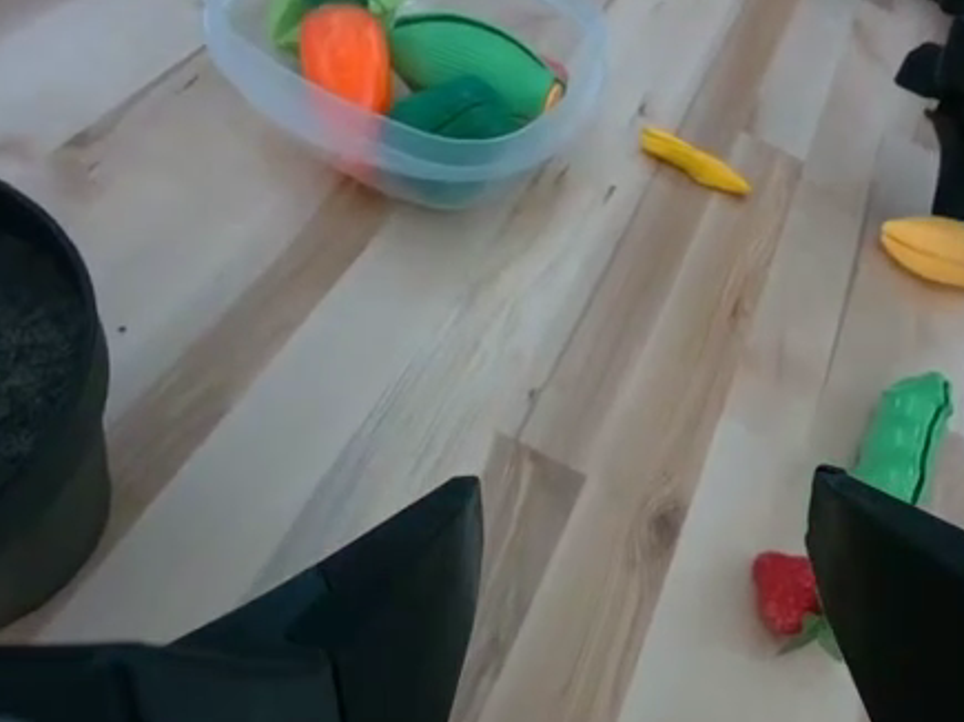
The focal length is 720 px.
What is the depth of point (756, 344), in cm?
35.3
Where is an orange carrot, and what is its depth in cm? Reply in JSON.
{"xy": [342, 32], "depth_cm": 31.3}
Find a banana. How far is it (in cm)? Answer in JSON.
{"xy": [954, 251], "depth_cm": 39.3}
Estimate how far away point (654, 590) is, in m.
0.28
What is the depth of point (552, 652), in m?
0.25
